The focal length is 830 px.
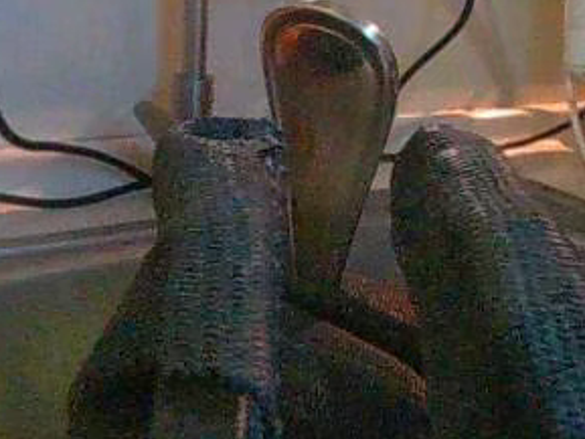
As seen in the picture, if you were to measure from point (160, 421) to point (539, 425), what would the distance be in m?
0.03

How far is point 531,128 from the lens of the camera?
74.9 centimetres

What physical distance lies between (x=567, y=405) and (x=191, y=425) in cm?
2.7

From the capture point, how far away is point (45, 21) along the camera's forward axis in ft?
1.66

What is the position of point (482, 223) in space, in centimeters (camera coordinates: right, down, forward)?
(1.8, 0.0, 8.1)

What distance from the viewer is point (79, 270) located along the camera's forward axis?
477 mm

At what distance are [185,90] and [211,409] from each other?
47.4 centimetres

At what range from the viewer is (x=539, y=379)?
0.210 feet

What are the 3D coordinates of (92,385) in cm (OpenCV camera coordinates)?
(-1.5, 1.3, 6.4)

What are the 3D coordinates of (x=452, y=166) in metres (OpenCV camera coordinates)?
(0.018, -0.006, 0.093)

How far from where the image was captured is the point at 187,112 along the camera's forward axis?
1.720ft

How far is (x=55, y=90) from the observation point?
526mm

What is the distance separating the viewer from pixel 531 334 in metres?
0.07

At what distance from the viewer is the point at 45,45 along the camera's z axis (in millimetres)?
512

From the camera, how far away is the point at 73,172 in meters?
0.54

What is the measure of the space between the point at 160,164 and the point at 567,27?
0.63m

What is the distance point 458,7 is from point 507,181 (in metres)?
0.64

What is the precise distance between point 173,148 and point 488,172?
0.04 m
